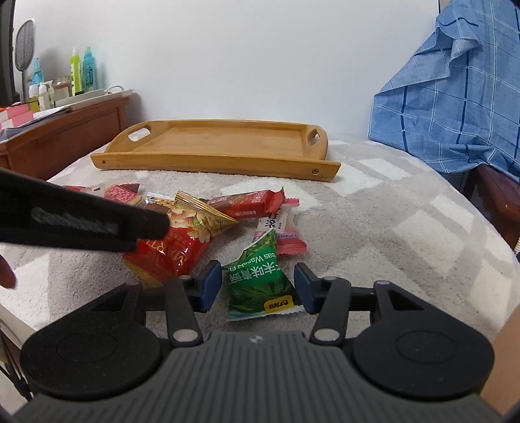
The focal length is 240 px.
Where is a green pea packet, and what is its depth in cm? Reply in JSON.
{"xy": [260, 290], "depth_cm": 15.3}
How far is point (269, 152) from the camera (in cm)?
37.4
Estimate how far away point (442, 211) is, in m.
0.267
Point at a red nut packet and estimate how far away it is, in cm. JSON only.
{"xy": [259, 203], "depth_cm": 20.4}
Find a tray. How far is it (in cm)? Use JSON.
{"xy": [242, 147], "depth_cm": 39.3}
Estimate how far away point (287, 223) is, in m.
0.203
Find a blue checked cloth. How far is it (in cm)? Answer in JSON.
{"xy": [450, 109], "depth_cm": 52.1}
